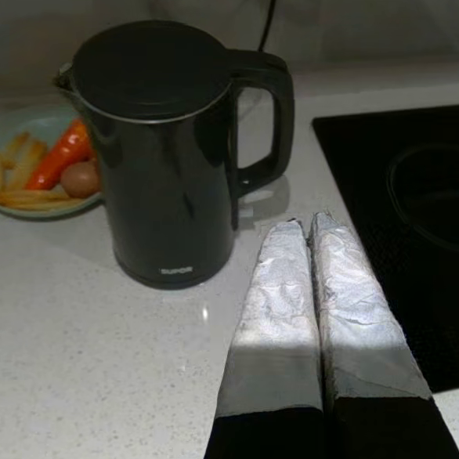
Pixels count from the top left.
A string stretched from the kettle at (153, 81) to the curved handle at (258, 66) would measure 8.9 centimetres.
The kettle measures 18.6 centimetres across.
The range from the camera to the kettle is 41.0 centimetres.
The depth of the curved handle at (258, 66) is 43.2 centimetres.
